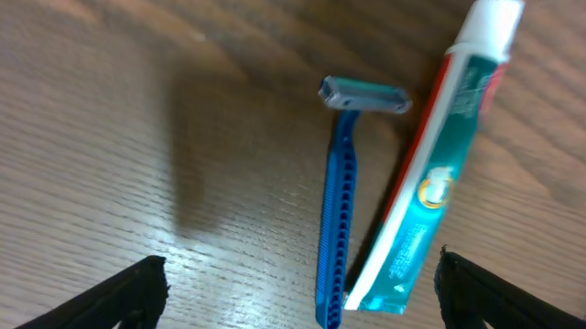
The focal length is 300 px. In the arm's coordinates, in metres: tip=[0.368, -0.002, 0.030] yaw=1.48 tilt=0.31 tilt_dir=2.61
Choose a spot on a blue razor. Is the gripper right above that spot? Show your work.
Blue razor: pixel (338, 219)
Where the gripper would land: (280, 222)
Error right in the image ~ 0.025 m
Error up in the image ~ 0.003 m
Image right, in the arm's axes = (cos(yaw), sin(yaw)) = (cos(1.48), sin(1.48)) = (0.091, 0.996)
Image up, in the arm's axes = (-sin(yaw), cos(yaw)) = (-0.996, 0.091)
Move = error right * image right + error up * image up = 0.025 * (0.091, 0.996) + 0.003 * (-0.996, 0.091) = (-0.001, 0.025) m
New position = tip + move = (0.368, -0.002) + (-0.001, 0.025) = (0.367, 0.023) m
Distance to move = sqrt((-0.001)**2 + 0.025**2) = 0.025 m
Lined up (within 0.02 m)? 0.025 >= 0.02, so no
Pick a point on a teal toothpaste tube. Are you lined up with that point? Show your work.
Teal toothpaste tube: pixel (430, 183)
Where the gripper would land: (280, 222)
Error right in the image ~ 0.060 m
Error up in the image ~ 0.022 m
Image right, in the arm's axes = (cos(yaw), sin(yaw)) = (cos(1.48), sin(1.48)) = (0.091, 0.996)
Image up, in the arm's axes = (-sin(yaw), cos(yaw)) = (-0.996, 0.091)
Move = error right * image right + error up * image up = 0.060 * (0.091, 0.996) + 0.022 * (-0.996, 0.091) = (-0.016, 0.062) m
New position = tip + move = (0.368, -0.002) + (-0.016, 0.062) = (0.352, 0.060) m
Distance to move = sqrt((-0.016)**2 + 0.062**2) = 0.064 m
Lined up (within 0.02 m)? 0.064 >= 0.02, so no
